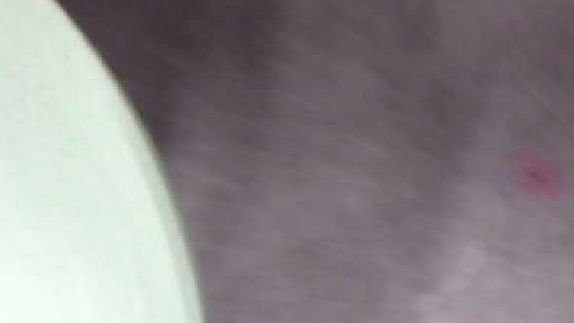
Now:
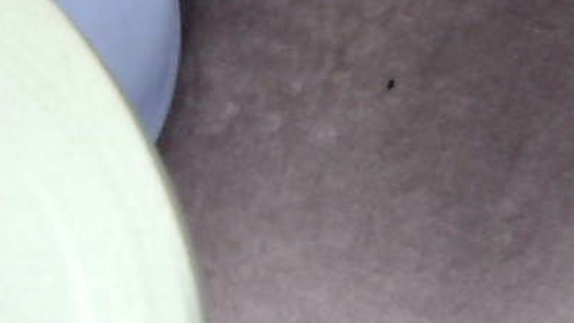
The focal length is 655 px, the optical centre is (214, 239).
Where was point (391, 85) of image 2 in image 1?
hidden
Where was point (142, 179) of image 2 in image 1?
moved
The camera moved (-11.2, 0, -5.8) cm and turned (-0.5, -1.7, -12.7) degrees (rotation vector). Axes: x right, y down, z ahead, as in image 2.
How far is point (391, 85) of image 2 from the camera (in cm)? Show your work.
Same point in image 1: hidden, so can't triangulate
Depth: about 28.5 cm
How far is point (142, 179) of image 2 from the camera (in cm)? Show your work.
Same point in image 1: it moved, so can't triangulate
Depth: about 13.5 cm
